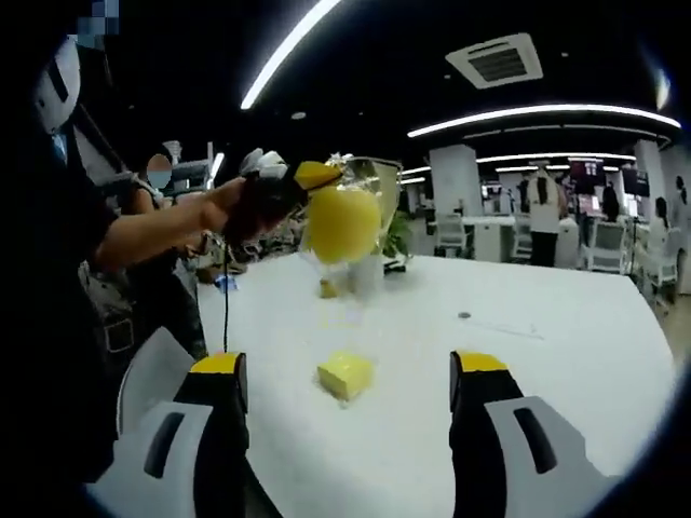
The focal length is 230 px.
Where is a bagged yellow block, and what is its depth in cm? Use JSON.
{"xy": [343, 222], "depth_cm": 20.7}
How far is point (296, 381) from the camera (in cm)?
39.9
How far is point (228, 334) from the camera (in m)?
0.611
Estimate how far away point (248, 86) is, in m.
2.045
